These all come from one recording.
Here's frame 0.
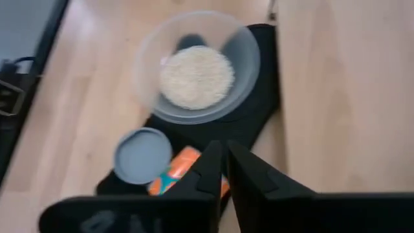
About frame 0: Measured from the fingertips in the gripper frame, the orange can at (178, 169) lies 4 centimeters left, 6 centimeters down and 7 centimeters forward.
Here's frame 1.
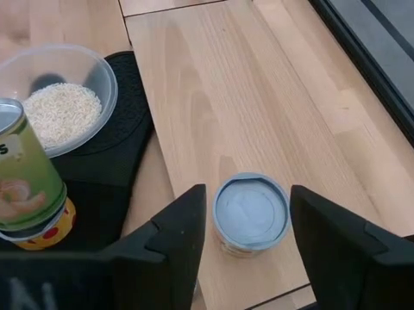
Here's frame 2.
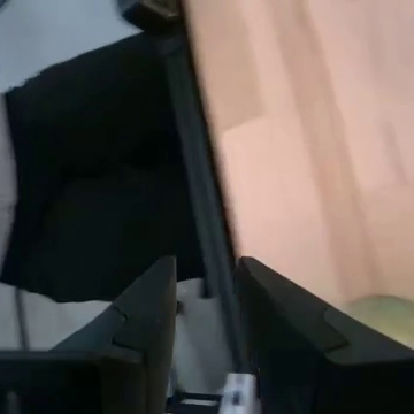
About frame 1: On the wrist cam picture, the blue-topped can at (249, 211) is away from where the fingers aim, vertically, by 7 centimeters down.
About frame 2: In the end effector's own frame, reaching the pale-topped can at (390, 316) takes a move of 12 centimeters right, 8 centimeters down and 9 centimeters forward.
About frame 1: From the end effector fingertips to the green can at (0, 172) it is 21 centimeters.
